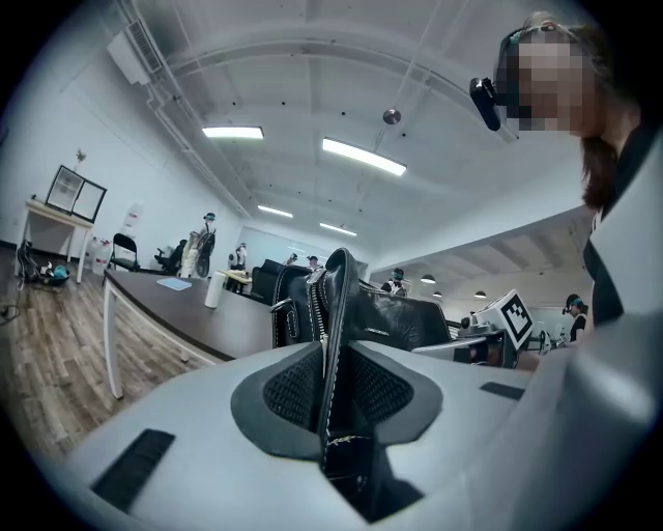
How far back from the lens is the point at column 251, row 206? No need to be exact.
about 5.6 m

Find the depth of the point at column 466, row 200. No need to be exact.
about 2.1 m

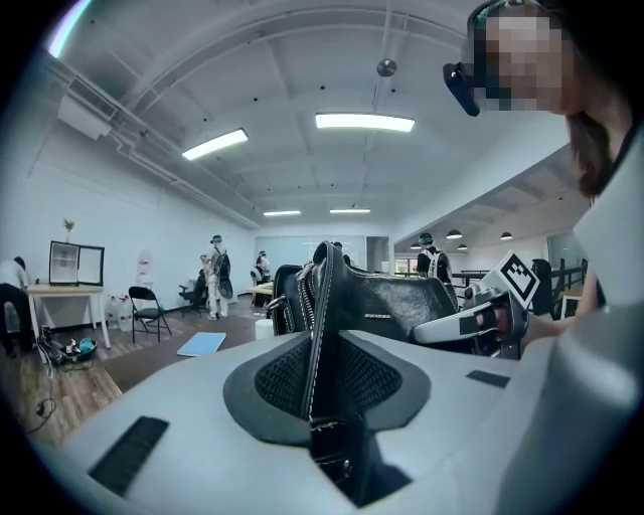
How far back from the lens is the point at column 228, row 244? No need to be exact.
about 4.5 m

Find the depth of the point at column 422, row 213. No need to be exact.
about 3.5 m

